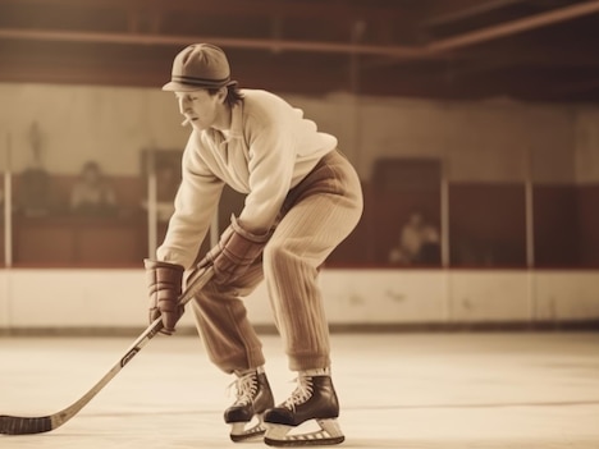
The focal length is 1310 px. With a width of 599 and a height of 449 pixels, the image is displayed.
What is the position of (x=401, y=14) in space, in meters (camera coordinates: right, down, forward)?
(1.09, -2.26, 14.10)

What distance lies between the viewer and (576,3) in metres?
12.7

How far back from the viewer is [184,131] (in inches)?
679

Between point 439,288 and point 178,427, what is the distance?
367 inches

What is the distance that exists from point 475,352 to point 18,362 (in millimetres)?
3682

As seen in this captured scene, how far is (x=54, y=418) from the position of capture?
484 centimetres

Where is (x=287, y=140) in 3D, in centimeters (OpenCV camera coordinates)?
(-4, -29, 450)

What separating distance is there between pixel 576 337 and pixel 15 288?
18.7 feet

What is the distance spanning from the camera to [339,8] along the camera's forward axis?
13548 mm

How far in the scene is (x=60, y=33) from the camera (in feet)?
44.1

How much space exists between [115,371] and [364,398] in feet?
6.82

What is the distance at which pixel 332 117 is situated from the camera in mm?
17651

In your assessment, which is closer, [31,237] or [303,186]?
[303,186]

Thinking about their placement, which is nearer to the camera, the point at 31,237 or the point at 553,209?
the point at 31,237

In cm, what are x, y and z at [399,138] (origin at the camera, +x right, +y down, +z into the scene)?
(140, -119, 1825)

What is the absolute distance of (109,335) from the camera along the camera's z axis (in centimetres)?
1323

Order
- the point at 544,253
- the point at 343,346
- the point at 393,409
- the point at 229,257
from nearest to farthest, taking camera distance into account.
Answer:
1. the point at 229,257
2. the point at 393,409
3. the point at 343,346
4. the point at 544,253

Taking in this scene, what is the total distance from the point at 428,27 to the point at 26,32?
4399 mm

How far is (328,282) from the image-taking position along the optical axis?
45.2 feet

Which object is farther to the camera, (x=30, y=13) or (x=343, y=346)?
(x=30, y=13)

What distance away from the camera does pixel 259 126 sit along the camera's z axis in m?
4.49

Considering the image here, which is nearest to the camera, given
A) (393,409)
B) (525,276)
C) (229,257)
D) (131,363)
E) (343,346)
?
(229,257)

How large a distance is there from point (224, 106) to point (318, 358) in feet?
3.04
